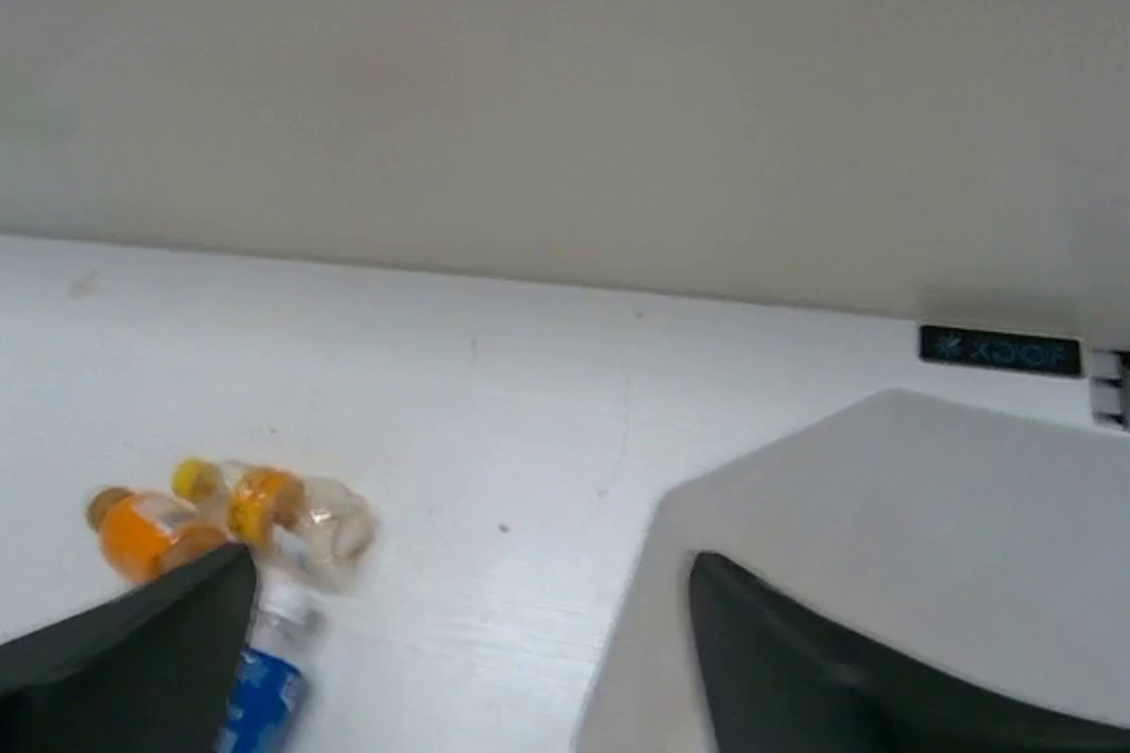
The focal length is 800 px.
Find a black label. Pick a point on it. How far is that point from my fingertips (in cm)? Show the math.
Where the fingertips would meet: at (469, 569), depth ≈ 14.9 cm
Black label: at (943, 344), depth ≈ 59.3 cm
Ahead = object depth - fingertip depth = 59.3 - 14.9 = 44.4 cm
Right of the fingertips ≈ 33.6 cm
Down from the fingertips ≈ -11.8 cm
Distance = sqrt(ahead^2 + right^2 + down^2) = sqrt(44.4^2 + 33.6^2 + (-11.8)^2) = 56.9 cm
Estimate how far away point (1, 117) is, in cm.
62.9
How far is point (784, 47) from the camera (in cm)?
43.5
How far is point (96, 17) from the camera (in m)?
0.52
